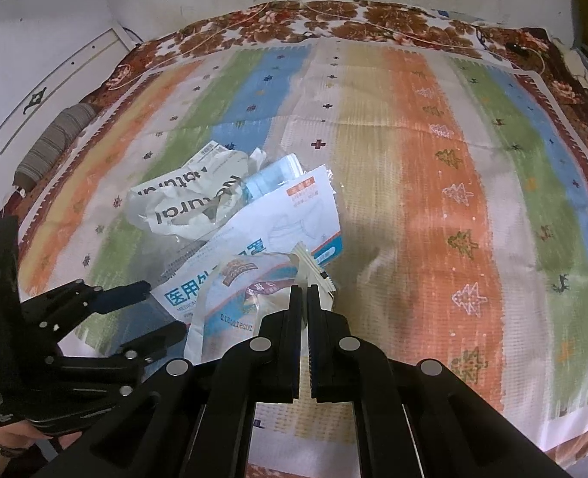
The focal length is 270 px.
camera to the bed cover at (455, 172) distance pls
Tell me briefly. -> Roughly 29.8 centimeters.
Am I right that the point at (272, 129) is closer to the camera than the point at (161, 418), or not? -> No
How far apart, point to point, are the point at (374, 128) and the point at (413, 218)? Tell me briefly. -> roughly 16.5 centimeters
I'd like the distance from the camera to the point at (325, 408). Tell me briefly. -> Somewhere near 18.8 centimeters.
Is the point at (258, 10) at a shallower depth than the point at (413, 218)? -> No
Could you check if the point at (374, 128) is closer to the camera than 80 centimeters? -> Yes
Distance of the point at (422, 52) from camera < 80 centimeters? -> Yes
